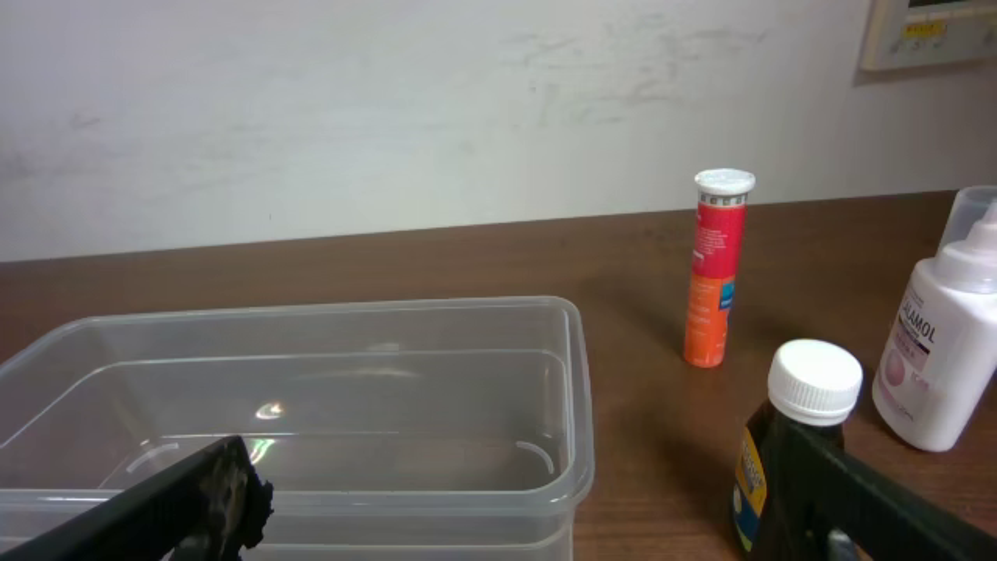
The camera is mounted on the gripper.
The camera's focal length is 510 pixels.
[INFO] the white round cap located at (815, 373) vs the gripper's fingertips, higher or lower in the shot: higher
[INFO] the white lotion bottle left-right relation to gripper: right
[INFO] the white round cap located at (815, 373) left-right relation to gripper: right
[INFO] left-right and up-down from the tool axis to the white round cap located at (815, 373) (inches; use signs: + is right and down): 4.8, 1.6
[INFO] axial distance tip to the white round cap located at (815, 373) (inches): 3.4
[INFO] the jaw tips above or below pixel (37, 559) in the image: above
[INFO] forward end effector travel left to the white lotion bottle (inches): 5.8
